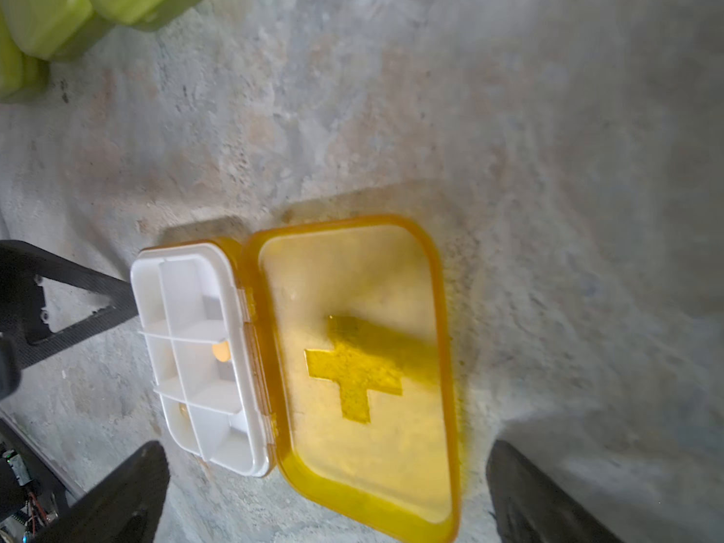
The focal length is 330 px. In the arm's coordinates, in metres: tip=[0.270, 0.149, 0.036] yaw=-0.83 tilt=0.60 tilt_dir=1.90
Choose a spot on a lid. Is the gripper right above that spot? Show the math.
Lid: pixel (363, 363)
Where the gripper would land: (365, 402)
Gap right in the image: about -0.001 m
Gap up in the image: about 0.014 m
Image right, in the arm's axes = (cos(yaw), sin(yaw)) = (cos(-0.83), sin(-0.83)) = (0.675, -0.738)
Image up, in the arm's axes = (-sin(yaw), cos(yaw)) = (0.738, 0.675)
Move = gap right * image right + gap up * image up = -0.001 * (0.675, -0.738) + 0.014 * (0.738, 0.675) = (0.010, 0.010) m
Target = tip + move = (0.270, 0.149) + (0.010, 0.010) = (0.280, 0.159) m
Distance to move = sqrt(0.010^2 + 0.010^2) = 0.014 m
Lined up (within 0.02 m)? 0.014 < 0.02, so yes
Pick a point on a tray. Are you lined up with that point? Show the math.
Tray: pixel (197, 353)
Where the gripper would land: (365, 402)
Gap right in the image: about -0.079 m
Gap up in the image: about 0.001 m
Image right, in the arm's axes = (cos(yaw), sin(yaw)) = (cos(-0.83), sin(-0.83)) = (0.675, -0.738)
Image up, in the arm's axes = (-sin(yaw), cos(yaw)) = (0.738, 0.675)
Move = gap right * image right + gap up * image up = -0.079 * (0.675, -0.738) + 0.001 * (0.738, 0.675) = (-0.053, 0.059) m
Target = tip + move = (0.270, 0.149) + (-0.053, 0.059) = (0.217, 0.208) m
Distance to move = sqrt((-0.053)^2 + 0.059^2) = 0.079 m
Lined up (within 0.02 m)? 0.079 >= 0.02, so no
